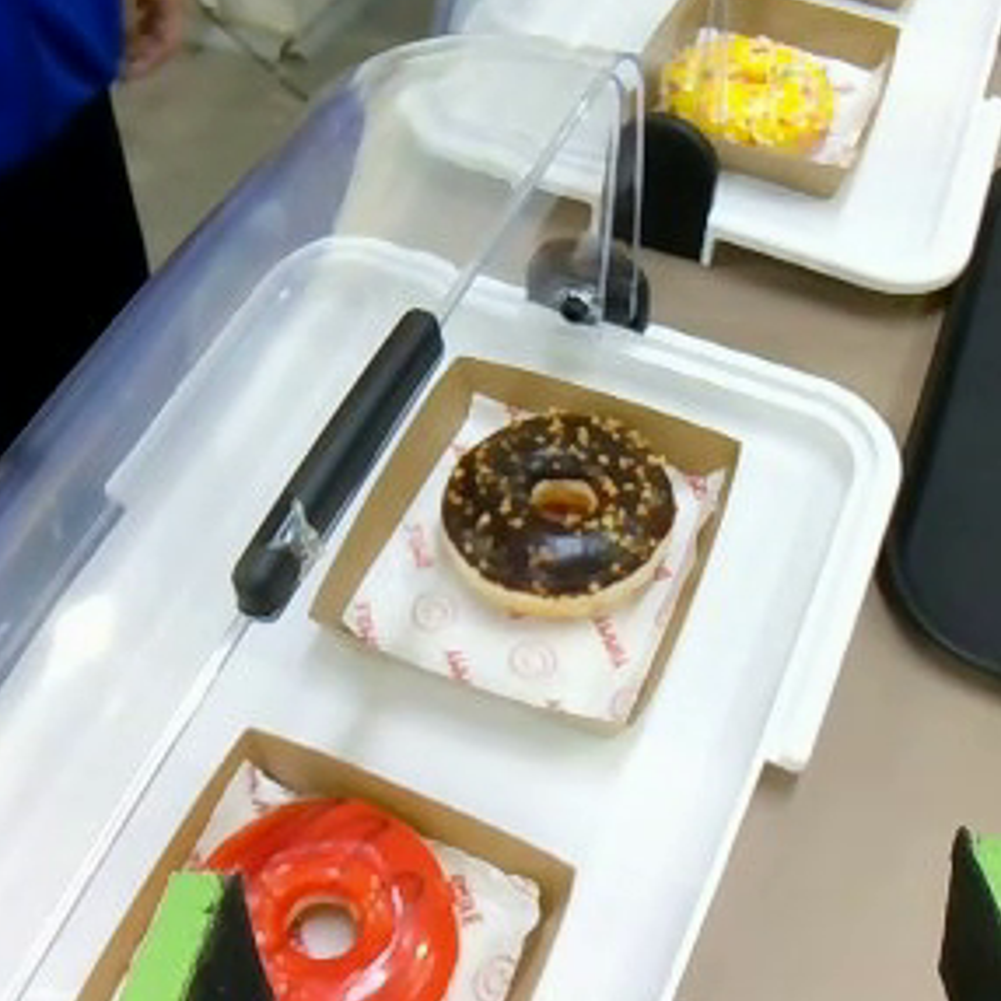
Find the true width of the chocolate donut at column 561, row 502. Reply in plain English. About 0.092 m across.
